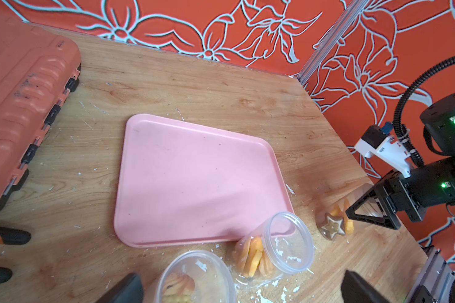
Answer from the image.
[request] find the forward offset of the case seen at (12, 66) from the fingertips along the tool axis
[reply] 21.5 cm.
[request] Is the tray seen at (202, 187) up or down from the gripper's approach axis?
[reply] Down.
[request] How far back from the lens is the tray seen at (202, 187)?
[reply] 35.6 cm.
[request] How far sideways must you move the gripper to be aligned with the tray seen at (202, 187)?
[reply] 6.4 cm left.
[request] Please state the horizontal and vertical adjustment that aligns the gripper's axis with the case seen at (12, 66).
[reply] 28.0 cm left, then 7.6 cm up.
